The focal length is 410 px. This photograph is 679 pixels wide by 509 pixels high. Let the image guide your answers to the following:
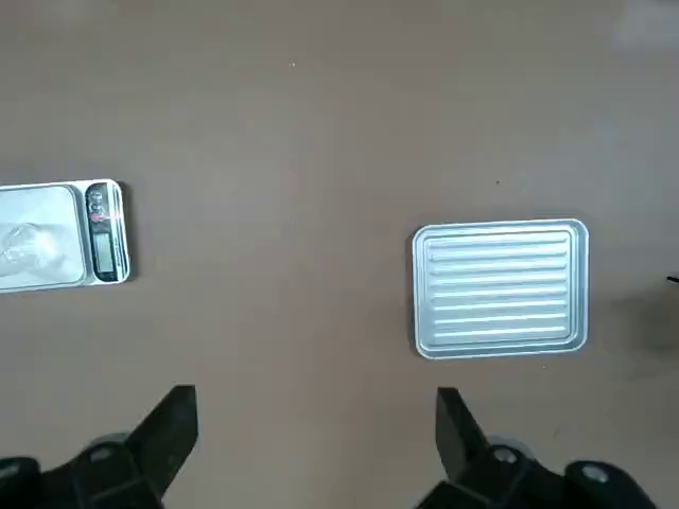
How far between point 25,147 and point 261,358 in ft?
1.49

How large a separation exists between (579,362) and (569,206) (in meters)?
0.24

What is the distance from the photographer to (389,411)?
625 mm

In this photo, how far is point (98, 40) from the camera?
1.870 feet

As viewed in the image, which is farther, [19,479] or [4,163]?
[4,163]

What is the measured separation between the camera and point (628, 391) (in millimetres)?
627

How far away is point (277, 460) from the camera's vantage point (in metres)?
0.63

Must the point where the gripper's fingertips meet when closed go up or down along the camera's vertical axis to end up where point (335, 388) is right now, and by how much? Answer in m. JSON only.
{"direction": "down", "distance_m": 0.143}

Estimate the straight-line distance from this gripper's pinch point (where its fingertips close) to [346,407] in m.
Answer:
0.50

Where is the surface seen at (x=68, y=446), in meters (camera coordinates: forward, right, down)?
(0.625, -0.418, 0.286)

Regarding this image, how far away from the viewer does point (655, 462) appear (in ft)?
2.09

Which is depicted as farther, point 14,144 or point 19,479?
point 14,144

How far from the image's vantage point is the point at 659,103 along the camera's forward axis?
586 millimetres

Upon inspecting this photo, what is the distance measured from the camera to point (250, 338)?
0.61 metres

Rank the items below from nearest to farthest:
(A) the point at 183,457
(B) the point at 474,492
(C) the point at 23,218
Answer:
(B) the point at 474,492
(A) the point at 183,457
(C) the point at 23,218

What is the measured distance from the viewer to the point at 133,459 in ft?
0.32

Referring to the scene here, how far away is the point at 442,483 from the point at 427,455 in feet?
2.04

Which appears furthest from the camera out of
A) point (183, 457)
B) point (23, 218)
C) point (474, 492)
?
point (23, 218)

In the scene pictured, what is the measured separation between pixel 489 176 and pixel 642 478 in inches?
20.93

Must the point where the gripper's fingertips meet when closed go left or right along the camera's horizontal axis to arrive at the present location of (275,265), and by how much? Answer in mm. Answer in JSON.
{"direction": "left", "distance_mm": 88}

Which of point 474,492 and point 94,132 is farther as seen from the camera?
point 94,132

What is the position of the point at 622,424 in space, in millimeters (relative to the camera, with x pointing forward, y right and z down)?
(631, 435, 255)

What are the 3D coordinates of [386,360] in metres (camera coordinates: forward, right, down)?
(0.618, 0.068, 0.150)

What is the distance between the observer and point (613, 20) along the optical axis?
574 millimetres

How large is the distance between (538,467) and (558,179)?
59.0 centimetres

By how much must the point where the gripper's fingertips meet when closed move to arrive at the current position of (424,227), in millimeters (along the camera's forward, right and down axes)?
(433, 127, -98)

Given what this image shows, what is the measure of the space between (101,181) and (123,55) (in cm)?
18.0
